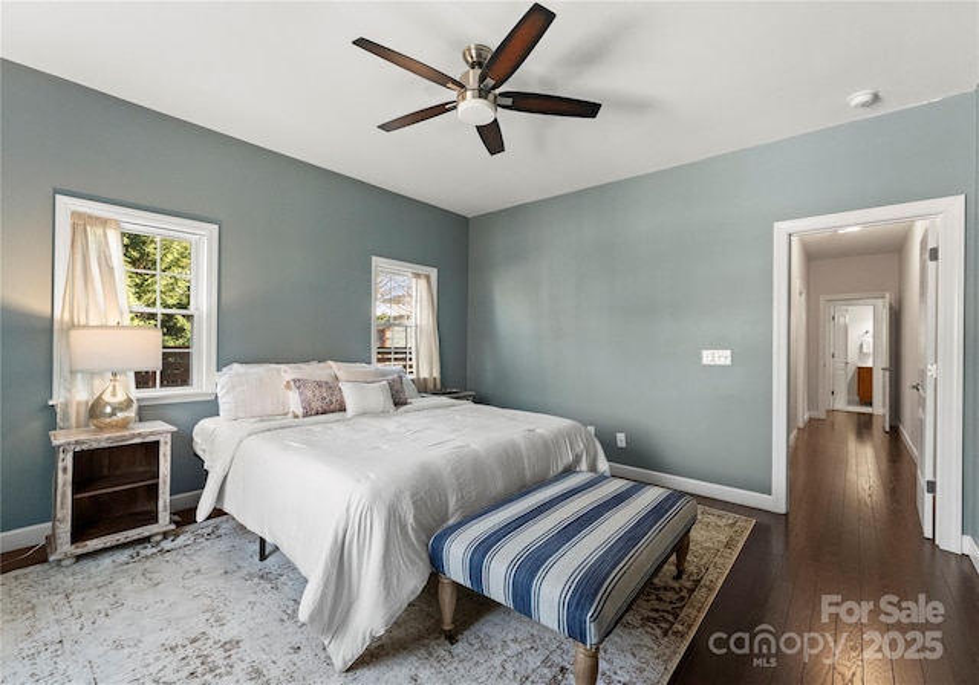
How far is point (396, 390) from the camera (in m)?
3.625
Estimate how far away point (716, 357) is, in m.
3.586
